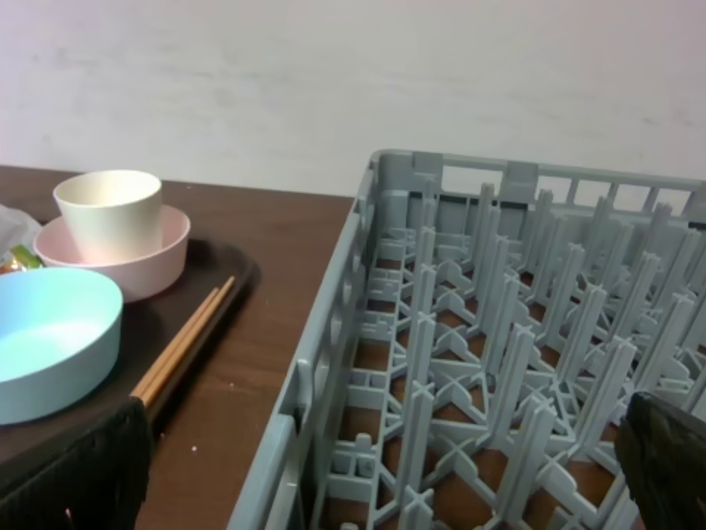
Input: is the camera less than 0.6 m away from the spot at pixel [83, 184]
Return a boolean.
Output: true
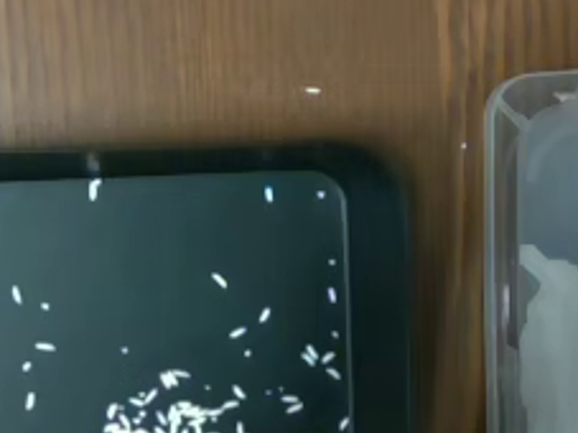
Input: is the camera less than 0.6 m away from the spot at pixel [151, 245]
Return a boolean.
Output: true
